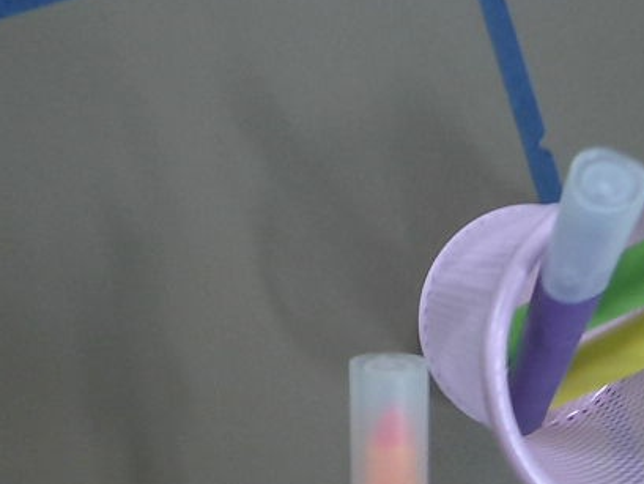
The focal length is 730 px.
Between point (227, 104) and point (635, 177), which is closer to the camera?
point (635, 177)

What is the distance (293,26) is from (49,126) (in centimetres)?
9.3

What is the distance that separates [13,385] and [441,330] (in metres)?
0.151

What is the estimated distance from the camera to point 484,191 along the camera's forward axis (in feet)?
0.887

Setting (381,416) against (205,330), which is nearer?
(381,416)

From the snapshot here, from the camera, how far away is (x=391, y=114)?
268 millimetres

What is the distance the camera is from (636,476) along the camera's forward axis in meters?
0.205

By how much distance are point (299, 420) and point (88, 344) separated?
0.080m

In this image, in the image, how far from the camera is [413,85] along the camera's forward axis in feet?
0.880

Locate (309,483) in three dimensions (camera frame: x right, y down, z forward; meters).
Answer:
(-0.005, 0.088, 0.266)

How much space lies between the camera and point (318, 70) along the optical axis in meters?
0.266

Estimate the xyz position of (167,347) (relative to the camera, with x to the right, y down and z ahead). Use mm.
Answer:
(-55, 38, 263)

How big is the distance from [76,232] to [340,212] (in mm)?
94

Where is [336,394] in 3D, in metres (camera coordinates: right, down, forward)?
(0.005, 0.056, 0.266)

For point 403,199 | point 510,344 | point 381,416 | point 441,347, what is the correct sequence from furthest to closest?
point 403,199 > point 441,347 > point 510,344 > point 381,416

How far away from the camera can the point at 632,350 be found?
203 mm

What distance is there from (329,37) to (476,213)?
8.4cm

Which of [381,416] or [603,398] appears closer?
[381,416]

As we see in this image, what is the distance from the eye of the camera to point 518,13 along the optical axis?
10.67 inches

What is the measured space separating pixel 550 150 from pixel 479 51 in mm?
46

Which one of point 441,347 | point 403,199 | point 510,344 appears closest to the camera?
point 510,344

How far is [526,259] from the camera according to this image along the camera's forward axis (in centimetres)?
17.1

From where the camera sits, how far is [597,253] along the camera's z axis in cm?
15.1
